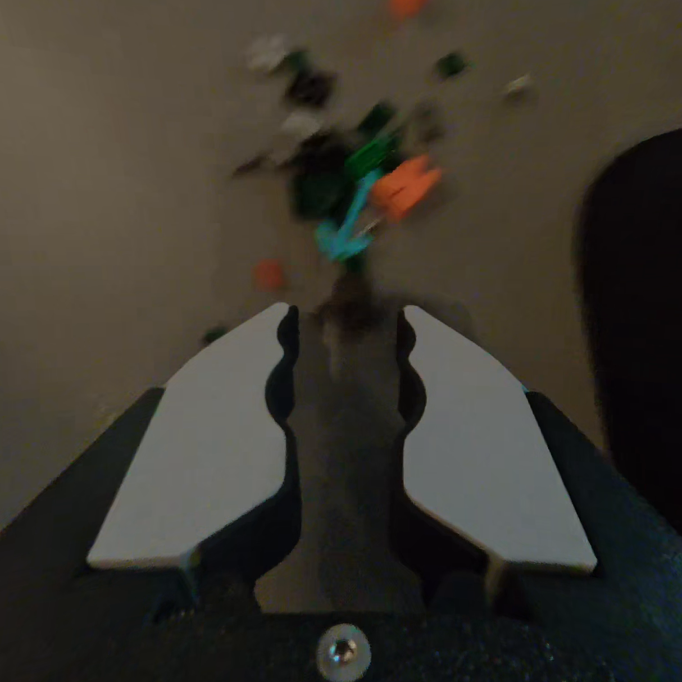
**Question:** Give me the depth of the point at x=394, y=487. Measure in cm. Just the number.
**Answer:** 7.3

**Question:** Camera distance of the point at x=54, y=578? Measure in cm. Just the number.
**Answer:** 6.0

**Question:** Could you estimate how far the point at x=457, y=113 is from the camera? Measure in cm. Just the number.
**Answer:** 18.6

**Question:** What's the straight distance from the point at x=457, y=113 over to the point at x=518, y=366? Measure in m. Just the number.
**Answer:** 0.107

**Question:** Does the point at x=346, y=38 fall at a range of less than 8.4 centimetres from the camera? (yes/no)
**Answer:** no

